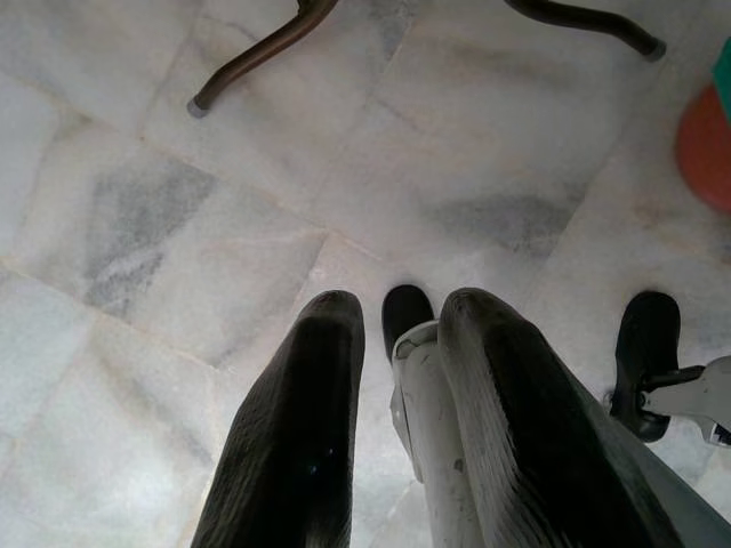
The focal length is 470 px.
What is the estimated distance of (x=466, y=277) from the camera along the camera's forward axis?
2.130 feet

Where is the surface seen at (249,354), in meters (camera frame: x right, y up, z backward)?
(-0.173, -0.117, -0.665)

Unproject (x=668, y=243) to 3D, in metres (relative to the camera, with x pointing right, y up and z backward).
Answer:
(0.409, 0.040, -0.634)

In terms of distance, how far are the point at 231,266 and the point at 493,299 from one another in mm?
622

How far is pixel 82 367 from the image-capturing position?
0.68m

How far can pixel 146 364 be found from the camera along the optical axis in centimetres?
67.6

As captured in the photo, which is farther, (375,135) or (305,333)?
(375,135)

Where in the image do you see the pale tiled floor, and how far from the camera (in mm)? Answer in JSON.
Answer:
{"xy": [150, 218], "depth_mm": 677}

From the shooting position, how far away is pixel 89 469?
684 mm

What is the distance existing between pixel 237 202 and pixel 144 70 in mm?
244

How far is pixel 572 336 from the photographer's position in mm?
641

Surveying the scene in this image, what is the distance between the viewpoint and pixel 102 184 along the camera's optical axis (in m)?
0.68

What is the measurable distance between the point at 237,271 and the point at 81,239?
0.24 m

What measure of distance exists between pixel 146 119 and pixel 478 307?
2.391 feet

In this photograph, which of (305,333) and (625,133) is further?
(625,133)

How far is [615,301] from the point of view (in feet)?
2.09

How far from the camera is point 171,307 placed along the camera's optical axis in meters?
0.67
